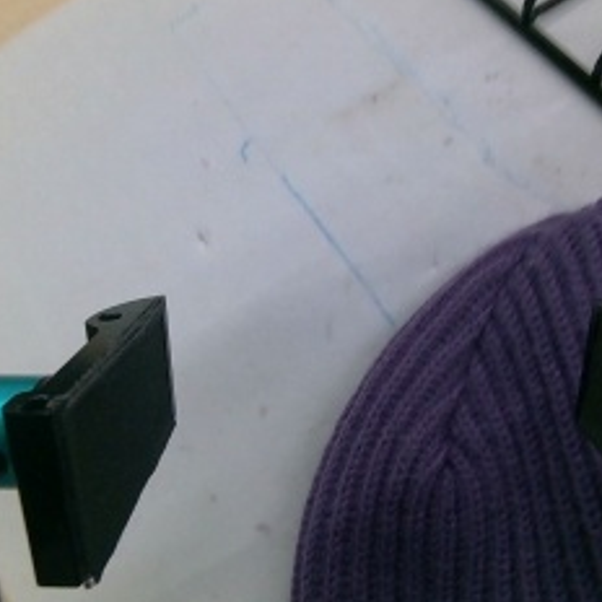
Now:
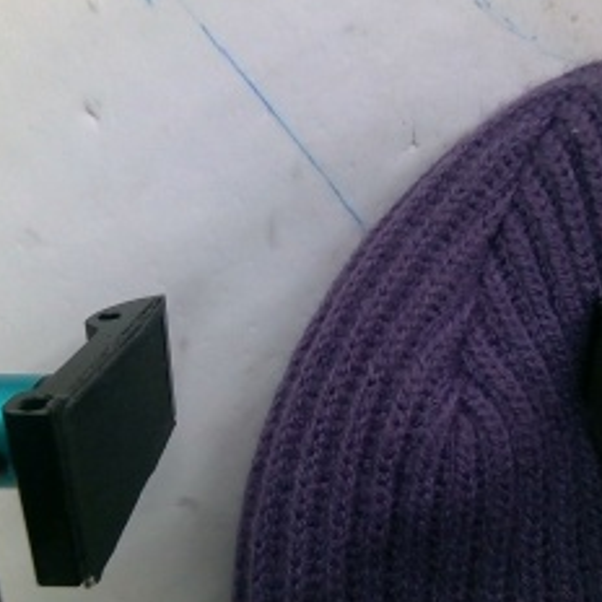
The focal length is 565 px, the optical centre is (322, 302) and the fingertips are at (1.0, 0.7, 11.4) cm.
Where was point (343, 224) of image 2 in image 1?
[380, 325]
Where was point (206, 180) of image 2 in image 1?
[282, 290]
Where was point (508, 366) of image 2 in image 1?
[482, 433]
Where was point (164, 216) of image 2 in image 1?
[252, 316]
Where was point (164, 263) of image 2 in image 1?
[252, 350]
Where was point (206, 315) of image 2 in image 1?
[280, 389]
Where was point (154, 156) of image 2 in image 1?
[245, 272]
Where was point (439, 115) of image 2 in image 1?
[454, 244]
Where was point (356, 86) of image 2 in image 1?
[393, 222]
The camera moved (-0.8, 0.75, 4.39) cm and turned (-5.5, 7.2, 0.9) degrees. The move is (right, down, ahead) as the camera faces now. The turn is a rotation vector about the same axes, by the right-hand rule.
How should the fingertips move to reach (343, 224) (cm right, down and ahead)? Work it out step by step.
Match in image 1: (380, 325)
Lens distortion: small
With the camera's turn undone = (380, 325) rotated by (5.5, -7.2, -0.9) degrees = (309, 270)
Parallax in y = 270 - 224 = 46 px
Pixels from centre = 270 - 302 = -32 px
Depth = (focal length * move down - pixels from centre * move ahead) / parallax = (565 * 0.75 - (-32) * 4.39) / 46 = (423.75 - (-140.48)) / 46 = 564.23 / 46 = 12.3 cm
Right of the camera = (x - centre x) * depth / focal length = (343 - 322) * 12.3 / 565 = 0.5 cm
Down from the camera = (y - centre y) * depth / focal length = (224 - 302) * 12.3 / 565 = -1.7 cm
Offset = (right, down, depth) - fingertips = (0.5, -1.7, 12.3) - (1.0, 0.7, 11.4) = (-0.5, -2.4, 0.9) cm
Is that point where the fingertips would close? no
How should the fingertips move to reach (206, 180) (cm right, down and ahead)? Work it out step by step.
Match in image 1: (282, 290)
Lens distortion: small
With the camera's turn undone = (282, 290) rotated by (5.5, -7.2, -0.9) degrees = (208, 236)
Parallax in y = 236 - 180 = 56 px
Pixels from centre = 236 - 302 = -66 px
Depth = (focal length * move down - pixels from centre * move ahead) / parallax = (565 * 0.75 - (-66) * 4.39) / 56 = (423.75 - (-289.74)) / 56 = 713.49 / 56 = 12.7 cm
Right of the camera = (x - centre x) * depth / focal length = (206 - 322) * 12.7 / 565 = -2.6 cm
Down from the camera = (y - centre y) * depth / focal length = (180 - 302) * 12.7 / 565 = -2.7 cm
Offset = (right, down, depth) - fingertips = (-2.6, -2.7, 12.7) - (1.0, 0.7, 11.4) = (-3.6, -3.4, 1.3) cm
Is that point where the fingertips would close? no
